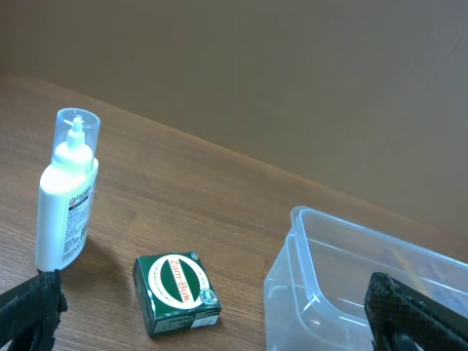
With the green Zam-Buk box at (179,303) as the reference, is the white bottle down or up on screen? Answer: Up
Which way along the image's horizontal axis does the white bottle need to go to meet the green Zam-Buk box at (179,303)? Reply with left or right. Answer: Right
Is the green Zam-Buk box at (179,303) narrow enough to fit in a gripper that opens to 4 cm? Answer: No
